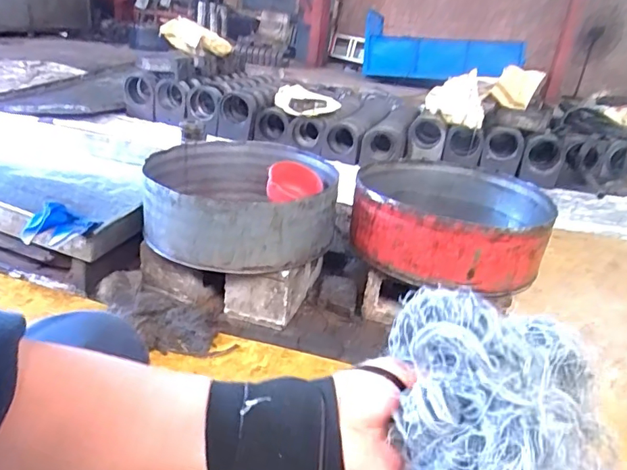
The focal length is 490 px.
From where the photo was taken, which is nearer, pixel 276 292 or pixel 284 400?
pixel 284 400

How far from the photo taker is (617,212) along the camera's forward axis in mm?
2368

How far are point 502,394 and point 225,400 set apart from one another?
0.164m

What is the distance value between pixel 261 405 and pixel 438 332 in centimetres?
11.7

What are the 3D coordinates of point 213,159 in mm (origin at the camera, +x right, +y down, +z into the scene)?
(-336, -252, 1652)

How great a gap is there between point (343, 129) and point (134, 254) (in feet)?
5.399

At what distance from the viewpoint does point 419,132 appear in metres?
2.830

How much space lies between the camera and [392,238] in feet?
4.056

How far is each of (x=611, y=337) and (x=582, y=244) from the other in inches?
26.62

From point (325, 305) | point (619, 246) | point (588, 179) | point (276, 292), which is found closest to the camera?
point (276, 292)

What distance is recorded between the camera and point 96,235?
130.4 cm

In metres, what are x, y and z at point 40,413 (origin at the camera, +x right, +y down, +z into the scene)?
(-0.158, 0.103, 0.285)

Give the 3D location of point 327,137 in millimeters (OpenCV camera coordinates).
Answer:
(80, -567, 2866)

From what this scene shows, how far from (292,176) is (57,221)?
2.250 feet

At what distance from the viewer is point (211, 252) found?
122.5cm

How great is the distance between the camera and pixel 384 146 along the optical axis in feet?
8.975

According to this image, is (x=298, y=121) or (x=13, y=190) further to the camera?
(x=298, y=121)

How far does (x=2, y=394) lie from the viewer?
0.907 ft

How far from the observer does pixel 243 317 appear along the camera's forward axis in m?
1.378

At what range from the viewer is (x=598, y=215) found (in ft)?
7.587

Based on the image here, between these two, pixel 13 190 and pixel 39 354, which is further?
pixel 13 190

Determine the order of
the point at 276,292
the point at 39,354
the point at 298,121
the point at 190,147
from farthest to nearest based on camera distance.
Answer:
the point at 298,121, the point at 190,147, the point at 276,292, the point at 39,354

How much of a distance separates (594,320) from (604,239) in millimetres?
765
